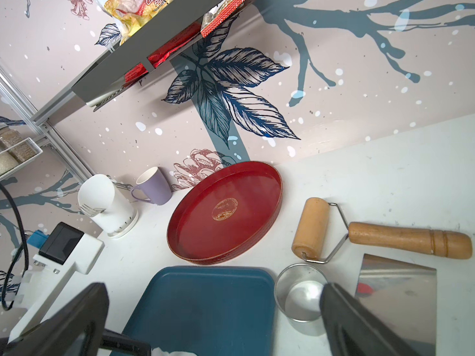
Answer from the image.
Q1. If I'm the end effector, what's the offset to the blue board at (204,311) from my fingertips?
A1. Left 0.6 inches, down 10.2 inches, forward 6.1 inches

